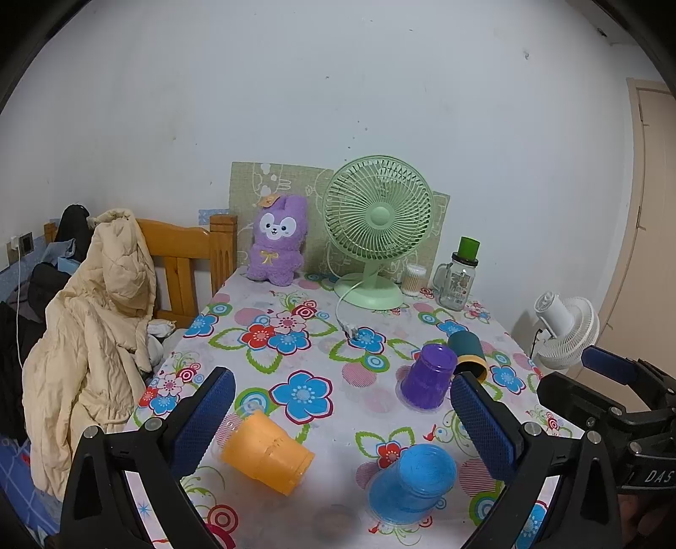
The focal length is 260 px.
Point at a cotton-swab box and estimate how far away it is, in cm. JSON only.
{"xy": [414, 280], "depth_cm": 67.0}
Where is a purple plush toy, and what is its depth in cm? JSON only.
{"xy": [279, 241], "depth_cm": 58.4}
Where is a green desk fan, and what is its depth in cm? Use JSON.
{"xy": [376, 228], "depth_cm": 46.7}
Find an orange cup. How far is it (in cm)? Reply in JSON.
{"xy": [267, 457], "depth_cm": 18.6}
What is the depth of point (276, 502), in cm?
18.8
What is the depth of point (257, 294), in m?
0.56
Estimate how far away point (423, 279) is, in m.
0.67
